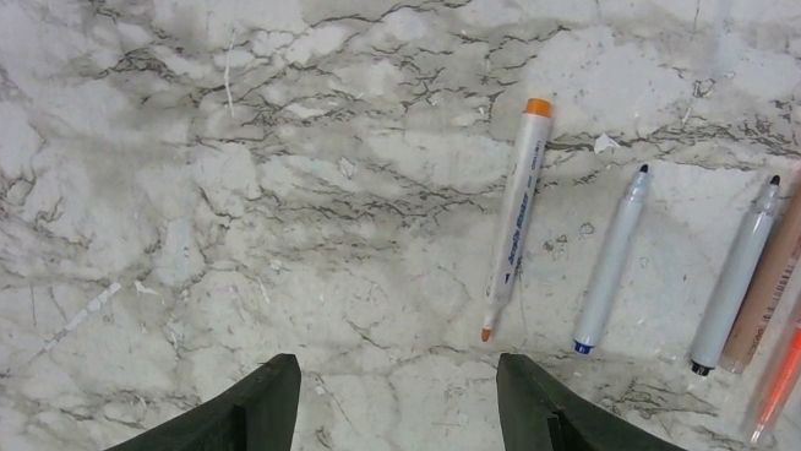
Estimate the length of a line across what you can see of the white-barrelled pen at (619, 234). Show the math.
Actual size ≈ 8.7 cm
Endpoints: (581, 353), (642, 165)
Apparent size = √((642 - 581)² + (353 - 165)²) = 198 px
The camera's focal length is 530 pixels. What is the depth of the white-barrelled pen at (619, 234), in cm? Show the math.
Depth = focal length × actual size / apparent size = 530 × 8.7 / 198 = 23.3 cm
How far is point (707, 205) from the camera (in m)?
0.222
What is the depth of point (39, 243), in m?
0.346
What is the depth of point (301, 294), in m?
0.292
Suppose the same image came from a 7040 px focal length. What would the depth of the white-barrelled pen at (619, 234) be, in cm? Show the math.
Depth = focal length × actual size / apparent size = 7040 × 8.7 / 198 = 309.3 cm
